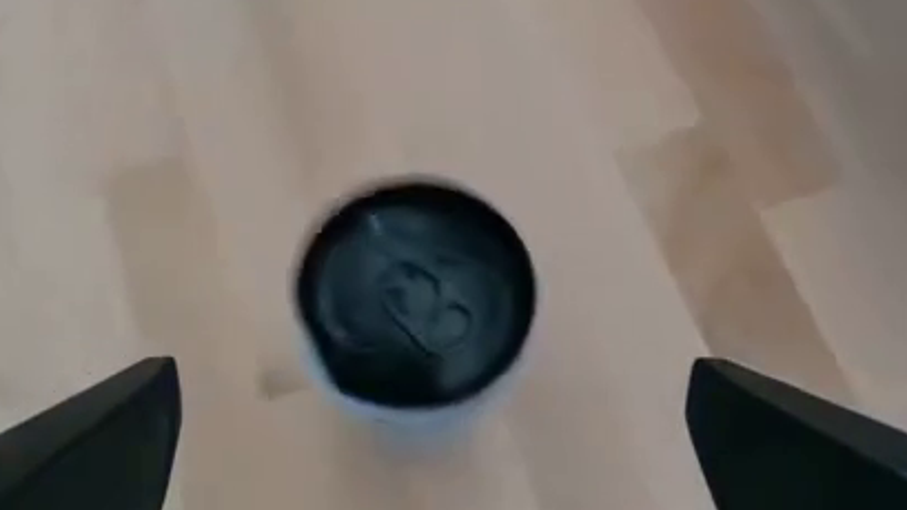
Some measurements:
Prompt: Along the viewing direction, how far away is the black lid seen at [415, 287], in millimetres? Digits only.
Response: 160

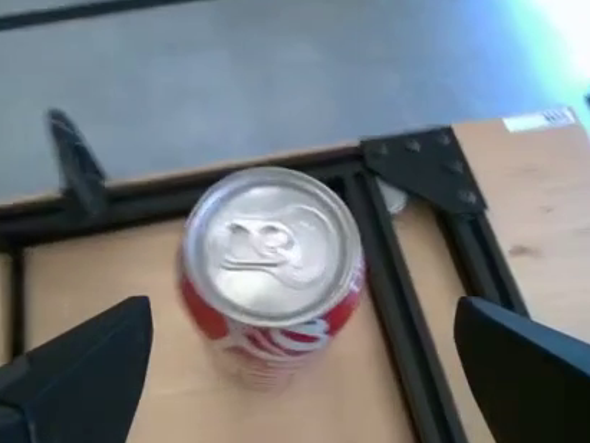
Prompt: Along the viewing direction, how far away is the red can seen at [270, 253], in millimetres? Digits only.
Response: 147

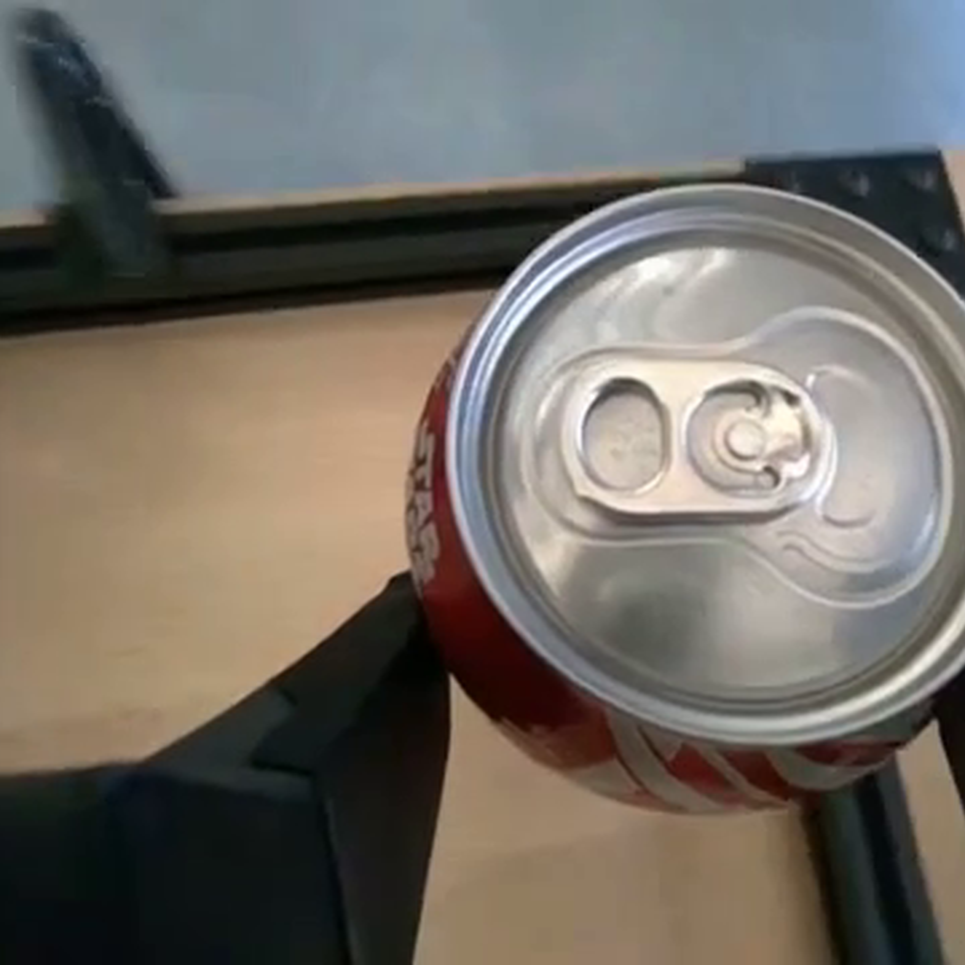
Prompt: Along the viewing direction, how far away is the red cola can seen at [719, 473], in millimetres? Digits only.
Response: 83

